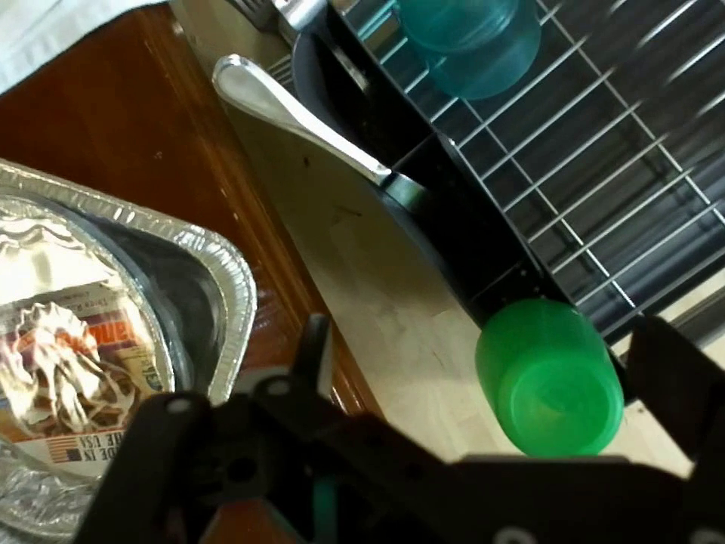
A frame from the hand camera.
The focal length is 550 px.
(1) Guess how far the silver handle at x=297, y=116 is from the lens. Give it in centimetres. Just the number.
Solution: 30.9
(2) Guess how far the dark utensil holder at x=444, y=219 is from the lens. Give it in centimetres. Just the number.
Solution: 40.7
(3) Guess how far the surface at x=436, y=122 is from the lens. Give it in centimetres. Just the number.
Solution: 44.2
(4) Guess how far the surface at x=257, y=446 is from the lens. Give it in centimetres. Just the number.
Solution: 11.3
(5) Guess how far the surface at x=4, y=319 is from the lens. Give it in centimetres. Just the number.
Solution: 38.7
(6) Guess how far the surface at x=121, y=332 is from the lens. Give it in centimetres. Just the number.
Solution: 35.9
